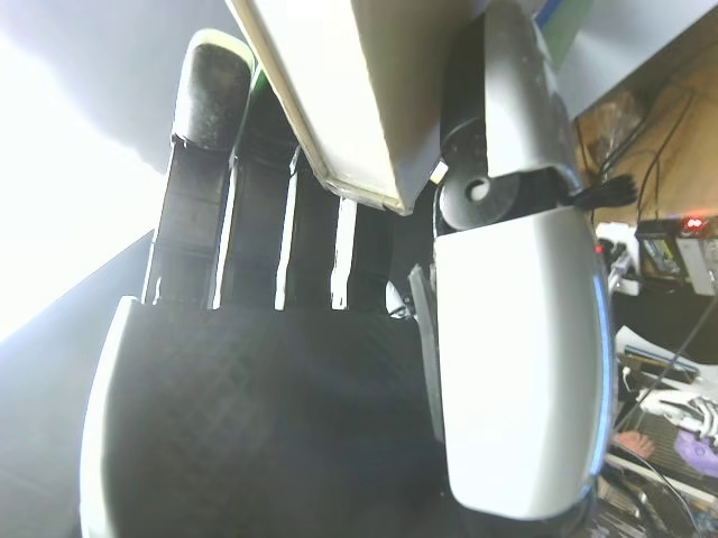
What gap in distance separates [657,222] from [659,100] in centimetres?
37.7

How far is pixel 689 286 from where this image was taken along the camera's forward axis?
763 millimetres

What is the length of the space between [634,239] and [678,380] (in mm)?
462

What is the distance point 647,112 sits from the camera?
893mm

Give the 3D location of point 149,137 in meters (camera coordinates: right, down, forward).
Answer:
(-0.266, -0.191, 0.443)

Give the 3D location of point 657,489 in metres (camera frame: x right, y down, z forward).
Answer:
(1.201, 0.812, 1.510)

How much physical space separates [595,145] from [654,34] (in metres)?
0.565

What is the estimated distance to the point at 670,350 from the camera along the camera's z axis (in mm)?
898

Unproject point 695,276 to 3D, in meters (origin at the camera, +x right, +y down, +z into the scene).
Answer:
(0.652, -0.038, 0.730)

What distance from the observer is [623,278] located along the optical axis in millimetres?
896

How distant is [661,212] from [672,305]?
26.9 cm

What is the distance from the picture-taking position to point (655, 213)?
2.397ft

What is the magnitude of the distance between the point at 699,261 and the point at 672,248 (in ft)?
0.169

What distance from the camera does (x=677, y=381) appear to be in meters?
0.967

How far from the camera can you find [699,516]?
137.9 centimetres

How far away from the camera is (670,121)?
2.668 feet

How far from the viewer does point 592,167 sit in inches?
37.53
